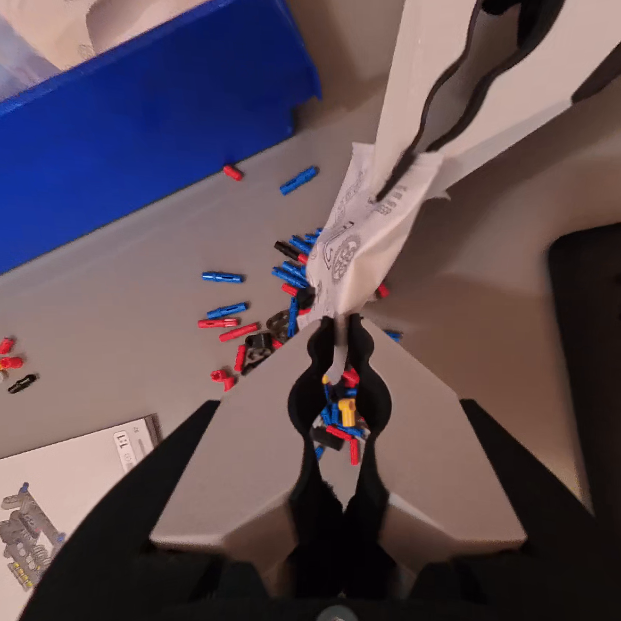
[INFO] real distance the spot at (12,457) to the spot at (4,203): 15.3 cm
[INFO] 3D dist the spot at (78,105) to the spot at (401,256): 16.2 cm
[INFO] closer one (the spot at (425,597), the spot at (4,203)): the spot at (425,597)
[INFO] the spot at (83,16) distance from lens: 21.9 cm
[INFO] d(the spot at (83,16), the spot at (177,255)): 11.5 cm
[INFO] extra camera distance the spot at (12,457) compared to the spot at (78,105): 7.7 cm
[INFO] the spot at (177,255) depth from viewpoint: 25.1 cm
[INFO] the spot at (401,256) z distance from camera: 22.9 cm
